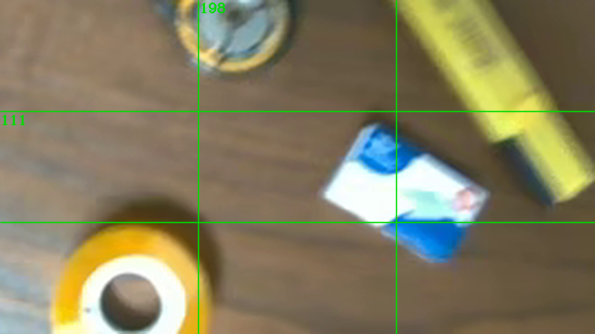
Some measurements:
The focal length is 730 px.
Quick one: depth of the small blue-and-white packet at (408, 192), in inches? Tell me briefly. I'd say 10.8 in.
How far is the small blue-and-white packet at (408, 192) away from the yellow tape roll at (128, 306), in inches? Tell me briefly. Best guess: 4.5 in.
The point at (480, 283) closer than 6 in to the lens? No
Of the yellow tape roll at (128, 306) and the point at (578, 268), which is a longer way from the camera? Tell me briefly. The point at (578, 268) is the more distant one.
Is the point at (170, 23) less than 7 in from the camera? No
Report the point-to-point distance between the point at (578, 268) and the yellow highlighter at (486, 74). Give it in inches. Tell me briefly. Straight line: 3.6 in.
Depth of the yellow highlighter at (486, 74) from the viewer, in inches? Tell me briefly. It's about 11.1 in away.
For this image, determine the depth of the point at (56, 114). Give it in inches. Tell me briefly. Looks like 10.2 in.
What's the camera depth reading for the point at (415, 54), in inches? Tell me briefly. 11.4 in from the camera.
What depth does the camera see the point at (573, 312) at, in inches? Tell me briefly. Its depth is about 12.1 in.
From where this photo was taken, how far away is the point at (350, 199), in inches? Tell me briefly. Approximately 10.7 in.
